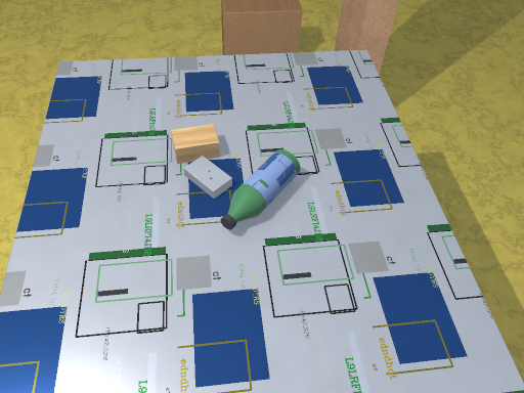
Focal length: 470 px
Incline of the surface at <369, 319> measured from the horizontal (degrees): 0
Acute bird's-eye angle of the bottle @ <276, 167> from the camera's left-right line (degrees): 54
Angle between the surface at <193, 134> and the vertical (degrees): 90
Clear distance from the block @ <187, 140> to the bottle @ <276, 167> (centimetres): 11.4
